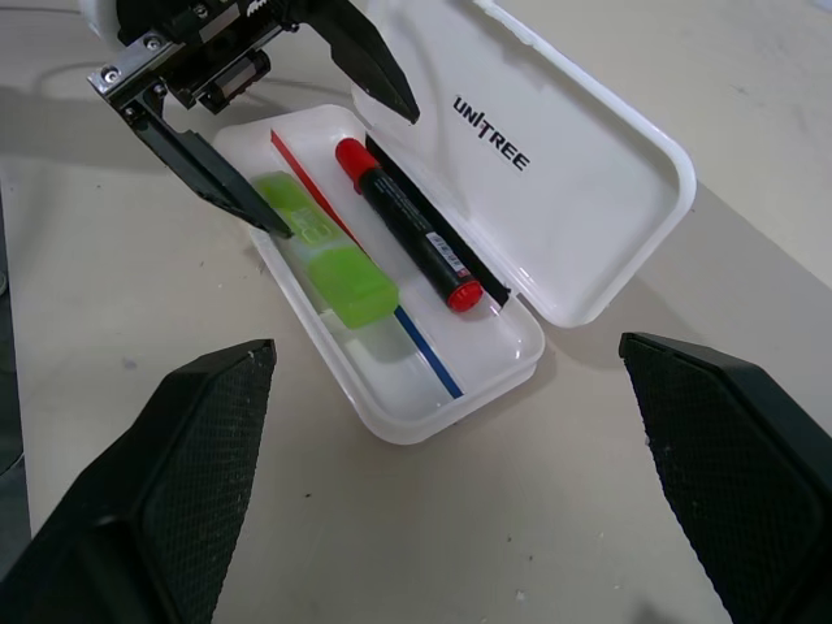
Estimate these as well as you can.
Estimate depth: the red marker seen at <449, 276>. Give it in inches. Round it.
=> It's roughly 9 in from the lens.
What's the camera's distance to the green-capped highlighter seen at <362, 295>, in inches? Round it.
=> It's 8 in away.
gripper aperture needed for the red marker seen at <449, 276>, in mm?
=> Best guess: 16 mm.
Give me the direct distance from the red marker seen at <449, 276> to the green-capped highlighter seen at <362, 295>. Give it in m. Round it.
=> About 0.04 m.
